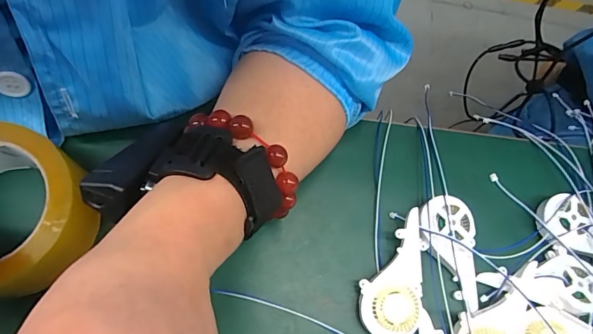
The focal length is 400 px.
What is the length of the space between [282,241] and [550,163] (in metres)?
0.241

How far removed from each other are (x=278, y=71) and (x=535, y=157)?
24.4 centimetres

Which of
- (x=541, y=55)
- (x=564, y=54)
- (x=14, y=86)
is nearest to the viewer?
(x=14, y=86)

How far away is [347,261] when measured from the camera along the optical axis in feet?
0.977

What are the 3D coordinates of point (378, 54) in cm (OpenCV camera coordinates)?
(5.6, -7.7, 27.0)

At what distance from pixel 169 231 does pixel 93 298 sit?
4.3 centimetres

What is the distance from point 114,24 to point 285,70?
98 millimetres

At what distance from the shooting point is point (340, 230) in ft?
1.004

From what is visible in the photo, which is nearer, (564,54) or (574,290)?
(574,290)

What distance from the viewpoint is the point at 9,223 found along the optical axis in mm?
289

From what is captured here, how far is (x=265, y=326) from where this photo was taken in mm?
281

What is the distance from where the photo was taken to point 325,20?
25.8cm

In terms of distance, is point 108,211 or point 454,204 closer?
point 108,211

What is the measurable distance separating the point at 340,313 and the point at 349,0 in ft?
0.696

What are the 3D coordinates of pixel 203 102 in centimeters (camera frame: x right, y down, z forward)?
(-7.3, -5.1, 31.9)

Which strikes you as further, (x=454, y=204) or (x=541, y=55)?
(x=541, y=55)

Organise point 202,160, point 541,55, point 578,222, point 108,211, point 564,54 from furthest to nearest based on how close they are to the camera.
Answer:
point 541,55, point 564,54, point 578,222, point 108,211, point 202,160

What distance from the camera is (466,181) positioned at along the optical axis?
0.309 meters

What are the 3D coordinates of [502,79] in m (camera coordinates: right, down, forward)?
(0.561, -0.237, 1.057)

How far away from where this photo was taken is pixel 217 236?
21.1cm

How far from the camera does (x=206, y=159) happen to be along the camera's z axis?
8.45 inches

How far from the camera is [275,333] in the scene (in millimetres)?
278

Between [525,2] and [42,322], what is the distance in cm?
170.9
